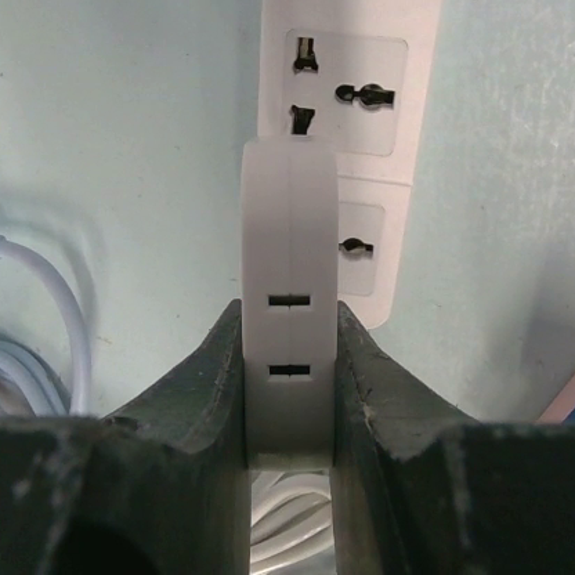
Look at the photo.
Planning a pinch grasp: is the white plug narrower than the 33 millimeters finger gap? yes
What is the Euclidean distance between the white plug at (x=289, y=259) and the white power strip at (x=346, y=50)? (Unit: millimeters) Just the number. 84
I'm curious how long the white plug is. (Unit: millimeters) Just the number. 64
